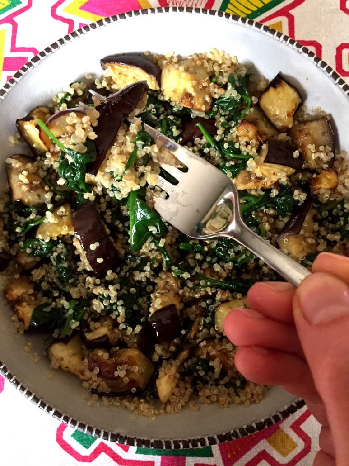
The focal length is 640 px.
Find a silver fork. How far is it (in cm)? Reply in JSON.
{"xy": [212, 208], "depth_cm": 35.0}
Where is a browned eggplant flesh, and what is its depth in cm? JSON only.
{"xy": [132, 70], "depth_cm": 37.6}
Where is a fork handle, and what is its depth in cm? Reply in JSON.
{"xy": [271, 255], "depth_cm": 31.0}
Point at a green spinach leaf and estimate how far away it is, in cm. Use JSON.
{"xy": [142, 220], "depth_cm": 36.7}
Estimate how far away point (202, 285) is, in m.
0.37
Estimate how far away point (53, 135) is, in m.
0.37
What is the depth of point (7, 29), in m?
0.43
